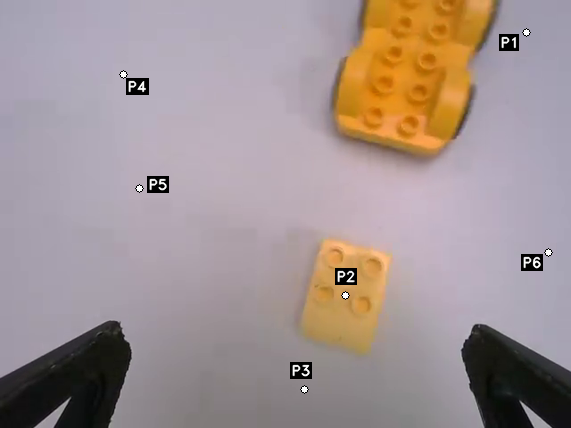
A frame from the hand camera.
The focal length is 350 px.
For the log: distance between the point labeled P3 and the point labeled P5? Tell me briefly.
Straight line: 0.138 m.
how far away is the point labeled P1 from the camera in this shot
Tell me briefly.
Around 0.179 m.
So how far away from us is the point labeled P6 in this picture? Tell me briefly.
0.160 m.
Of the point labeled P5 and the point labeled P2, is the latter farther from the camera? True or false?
false
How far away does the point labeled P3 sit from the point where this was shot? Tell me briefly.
Roughly 0.165 m from the viewpoint.
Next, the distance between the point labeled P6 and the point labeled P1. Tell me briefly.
Close to 0.114 m.
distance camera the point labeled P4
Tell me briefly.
It's about 0.209 m away.
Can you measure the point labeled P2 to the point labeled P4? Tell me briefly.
Looks like 0.184 m.
